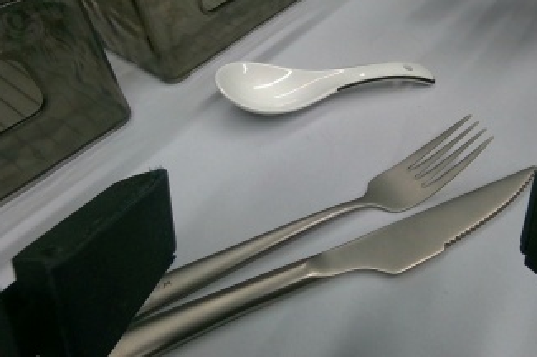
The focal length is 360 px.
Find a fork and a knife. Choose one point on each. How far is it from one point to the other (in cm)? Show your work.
Fork: pixel (408, 182), depth ≈ 18.3 cm
Knife: pixel (399, 245), depth ≈ 15.9 cm
Offset in the image plane ≈ 2.8 cm
Depth offset = 18.3 − 15.9 = 2.4 cm
Straight-line distance = √(offset in the image plane² + depth offset²) = √(2.8² + 2.4²) = 3.7 cm
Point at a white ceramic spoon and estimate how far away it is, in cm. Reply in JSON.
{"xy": [268, 88], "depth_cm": 21.1}
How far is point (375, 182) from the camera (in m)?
0.18
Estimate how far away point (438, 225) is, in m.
0.17
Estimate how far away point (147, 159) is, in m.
0.19
